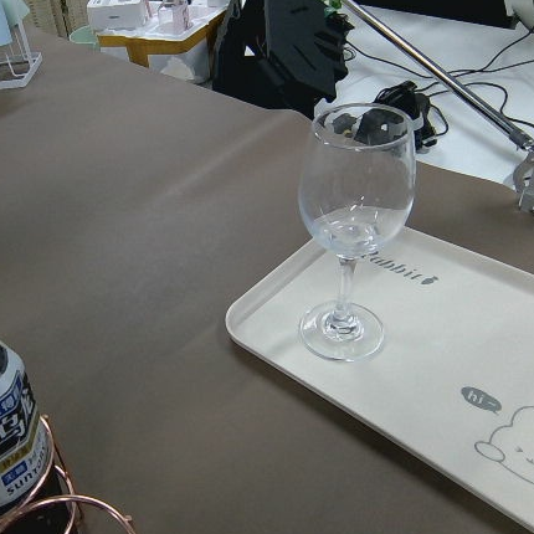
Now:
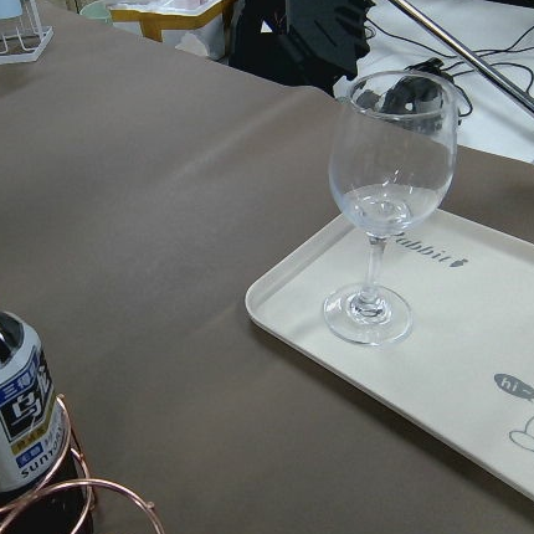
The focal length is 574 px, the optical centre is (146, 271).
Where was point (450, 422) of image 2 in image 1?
[419, 435]
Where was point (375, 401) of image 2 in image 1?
[349, 416]
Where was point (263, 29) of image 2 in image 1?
[247, 52]
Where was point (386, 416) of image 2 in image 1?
[359, 430]
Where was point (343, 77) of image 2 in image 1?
[322, 99]
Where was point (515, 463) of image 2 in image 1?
[481, 473]
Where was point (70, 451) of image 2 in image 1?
[54, 469]
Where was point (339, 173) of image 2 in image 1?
[308, 199]
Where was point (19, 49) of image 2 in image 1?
[9, 74]
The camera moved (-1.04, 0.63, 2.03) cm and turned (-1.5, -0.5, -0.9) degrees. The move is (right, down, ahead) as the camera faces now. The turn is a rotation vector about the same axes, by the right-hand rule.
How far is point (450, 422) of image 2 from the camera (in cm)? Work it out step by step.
Same point in image 1: (419, 435)
Lens distortion: small
Corrected for the turn = (419, 435) rotated by (1.5, 0.5, 0.9) degrees = (421, 424)
Shift in x = 421 - 450 = -29 px
Pixels from centre = 421 - 146 = 275 px
Depth = (focal length * move right - pixels from centre * move ahead) / shift = (574 * (-1.04) - 275 * 2.03) / (-29) = (-596.96 - 558.25) / (-29) = -1155.21 / (-29) = 39.8 cm
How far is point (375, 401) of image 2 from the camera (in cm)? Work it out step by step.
Same point in image 1: (349, 416)
Lens distortion: small
Corrected for the turn = (349, 416) rotated by (1.5, 0.5, 0.9) degrees = (351, 404)
Shift in x = 351 - 375 = -24 px
Pixels from centre = 351 - 146 = 205 px
Depth = (focal length * move right - pixels from centre * move ahead) / shift = (574 * (-1.04) - 205 * 2.03) / (-24) = (-596.96 - 416.15) / (-24) = -1013.11 / (-24) = 42.2 cm
